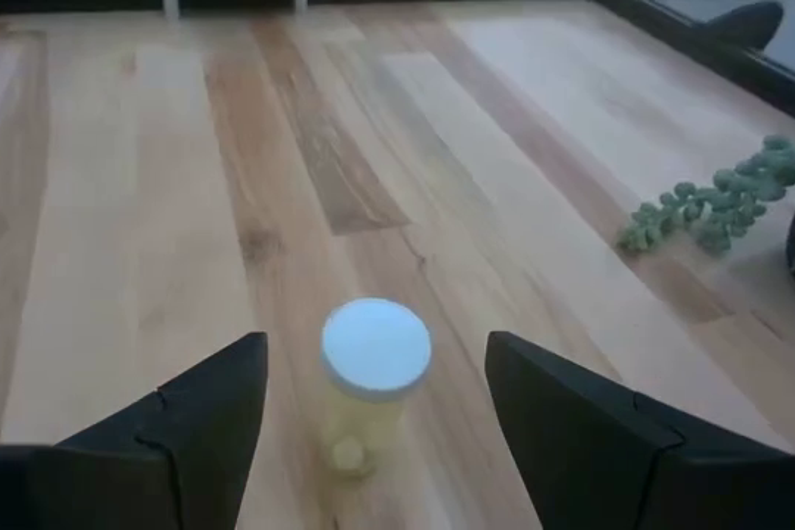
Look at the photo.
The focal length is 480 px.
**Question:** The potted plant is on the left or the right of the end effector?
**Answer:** right

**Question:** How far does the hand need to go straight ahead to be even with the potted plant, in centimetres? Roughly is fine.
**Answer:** 13 cm

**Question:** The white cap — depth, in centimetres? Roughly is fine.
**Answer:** 11 cm

